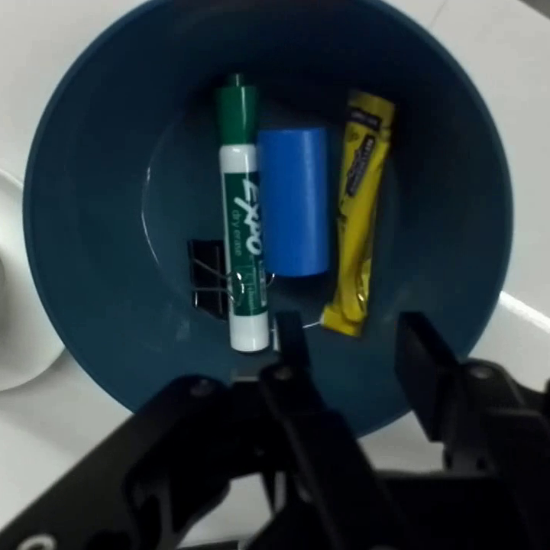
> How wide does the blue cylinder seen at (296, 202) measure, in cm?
Around 3.0 cm across.
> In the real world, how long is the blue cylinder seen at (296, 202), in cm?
I'd say 6.2 cm.
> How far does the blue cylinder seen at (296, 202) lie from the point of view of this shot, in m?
About 0.232 m from the camera.
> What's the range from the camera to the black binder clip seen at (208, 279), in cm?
Around 26.3 cm.
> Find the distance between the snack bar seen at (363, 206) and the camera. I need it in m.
It's 0.241 m away.
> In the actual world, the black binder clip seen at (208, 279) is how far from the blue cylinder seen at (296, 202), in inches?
It's about 2.3 in.
